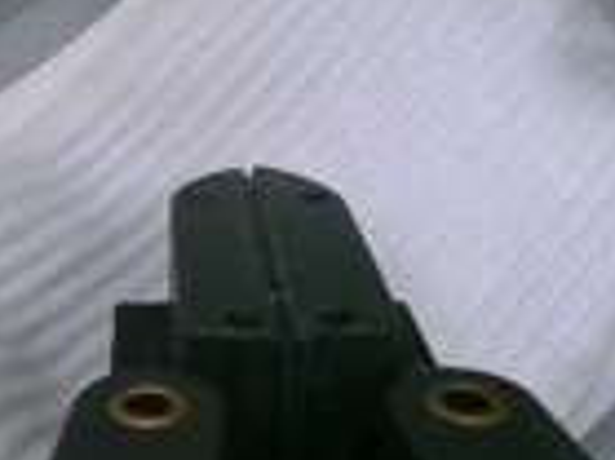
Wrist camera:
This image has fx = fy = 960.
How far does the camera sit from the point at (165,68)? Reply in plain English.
The distance from the camera to the point at (165,68) is 4.8 inches.
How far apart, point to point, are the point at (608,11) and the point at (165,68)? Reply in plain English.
Straight-line distance, the point at (608,11) to the point at (165,68): 2.2 inches.
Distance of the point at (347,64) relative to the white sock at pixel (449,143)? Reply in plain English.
From the white sock at pixel (449,143) to the point at (347,64) it is 0.7 inches.
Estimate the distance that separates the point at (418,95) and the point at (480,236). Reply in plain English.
The point at (480,236) lies at a distance from the point at (418,95) of about 0.8 inches.
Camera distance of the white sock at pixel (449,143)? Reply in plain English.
The depth at the white sock at pixel (449,143) is 4.7 inches.
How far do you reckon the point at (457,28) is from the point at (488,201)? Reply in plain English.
The point at (457,28) and the point at (488,201) sit about 1.0 inches from each other.
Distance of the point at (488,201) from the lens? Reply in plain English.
The distance between the camera and the point at (488,201) comes out to 4.6 inches.
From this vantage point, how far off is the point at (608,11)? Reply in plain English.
The range from the camera to the point at (608,11) is 5.0 inches.
